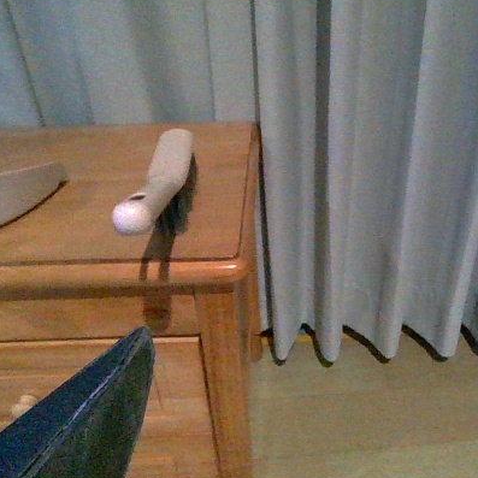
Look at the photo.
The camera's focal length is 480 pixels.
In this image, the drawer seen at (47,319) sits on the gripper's left.
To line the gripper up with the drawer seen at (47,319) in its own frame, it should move 25.7 cm to the left and 22.6 cm down.
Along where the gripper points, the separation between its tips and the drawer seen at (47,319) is 27.9 cm.
